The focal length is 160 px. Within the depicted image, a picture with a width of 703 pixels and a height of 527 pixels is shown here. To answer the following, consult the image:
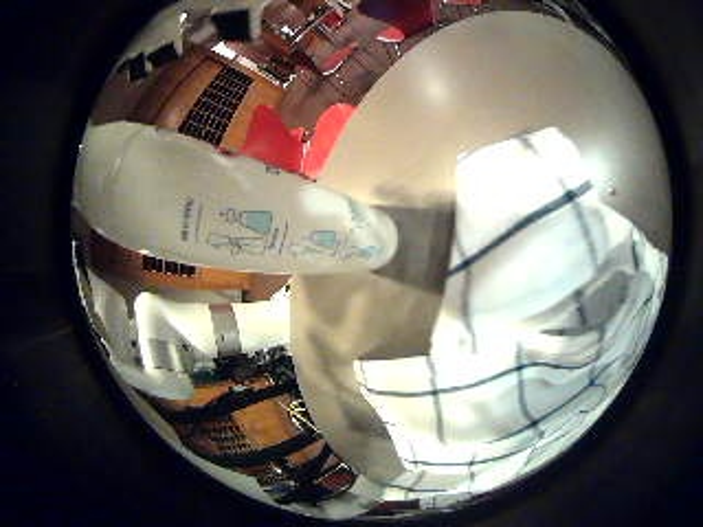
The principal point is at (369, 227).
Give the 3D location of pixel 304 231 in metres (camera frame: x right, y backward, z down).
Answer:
(-0.029, -0.066, 0.005)

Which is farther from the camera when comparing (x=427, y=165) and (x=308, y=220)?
(x=427, y=165)

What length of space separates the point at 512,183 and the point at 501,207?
1.3cm

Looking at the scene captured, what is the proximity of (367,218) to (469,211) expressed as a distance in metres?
0.057

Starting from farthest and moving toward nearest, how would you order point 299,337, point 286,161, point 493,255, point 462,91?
1. point 286,161
2. point 299,337
3. point 462,91
4. point 493,255

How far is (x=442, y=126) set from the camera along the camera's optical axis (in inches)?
4.94

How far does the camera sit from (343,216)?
8.3cm

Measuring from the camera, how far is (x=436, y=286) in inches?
4.08

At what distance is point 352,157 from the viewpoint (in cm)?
17.7

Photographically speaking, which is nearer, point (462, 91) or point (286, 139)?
point (462, 91)

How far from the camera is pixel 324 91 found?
1.692 m

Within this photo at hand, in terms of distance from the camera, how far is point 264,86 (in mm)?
2247

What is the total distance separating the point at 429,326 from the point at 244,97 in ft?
12.653

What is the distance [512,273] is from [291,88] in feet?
13.124

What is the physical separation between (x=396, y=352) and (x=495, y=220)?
0.384 ft

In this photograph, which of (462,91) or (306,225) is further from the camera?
(462,91)

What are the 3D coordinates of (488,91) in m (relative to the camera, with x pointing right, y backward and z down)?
(0.108, -0.105, -0.119)

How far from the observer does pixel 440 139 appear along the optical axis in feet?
0.408

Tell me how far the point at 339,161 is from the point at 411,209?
112 mm

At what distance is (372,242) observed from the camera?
10.0 centimetres

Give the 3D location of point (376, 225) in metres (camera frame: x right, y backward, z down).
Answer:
(0.002, -0.103, 0.003)

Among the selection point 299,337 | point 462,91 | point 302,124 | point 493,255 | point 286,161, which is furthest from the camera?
point 302,124

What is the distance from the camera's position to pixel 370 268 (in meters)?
0.116
